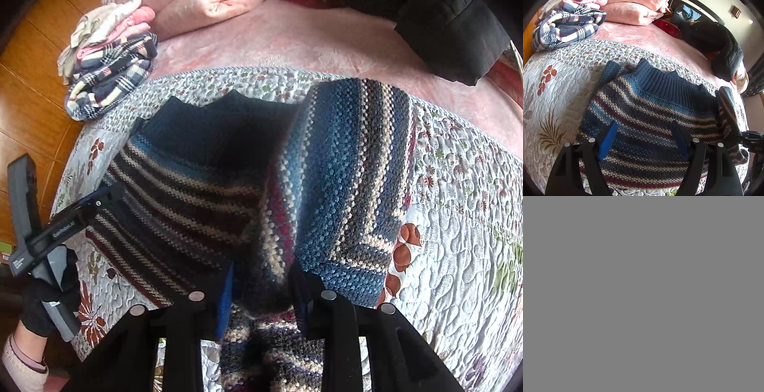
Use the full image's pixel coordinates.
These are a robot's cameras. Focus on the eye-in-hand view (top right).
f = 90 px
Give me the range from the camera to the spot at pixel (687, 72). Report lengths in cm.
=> The spot at pixel (687, 72) sits about 31.2 centimetres away.
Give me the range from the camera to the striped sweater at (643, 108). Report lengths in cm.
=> The striped sweater at (643, 108) sits about 16.9 centimetres away.
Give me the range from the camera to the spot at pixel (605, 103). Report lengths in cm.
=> The spot at pixel (605, 103) sits about 13.9 centimetres away.
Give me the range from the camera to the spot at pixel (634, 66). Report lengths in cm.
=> The spot at pixel (634, 66) sits about 24.2 centimetres away.
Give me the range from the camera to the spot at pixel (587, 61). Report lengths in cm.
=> The spot at pixel (587, 61) sits about 20.7 centimetres away.
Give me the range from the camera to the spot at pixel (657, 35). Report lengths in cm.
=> The spot at pixel (657, 35) sits about 42.2 centimetres away.
